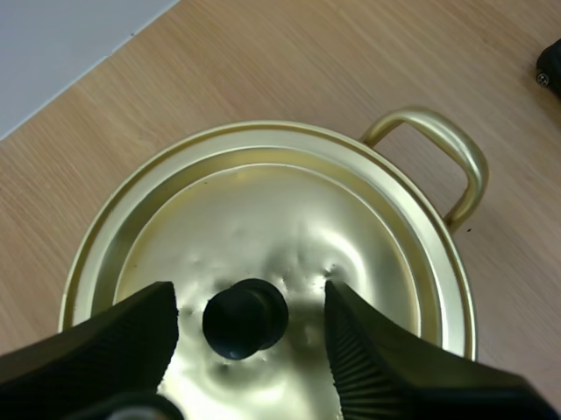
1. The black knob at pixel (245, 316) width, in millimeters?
It's about 33 mm across.
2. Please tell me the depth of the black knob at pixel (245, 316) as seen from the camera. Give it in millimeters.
116 mm, roughly.
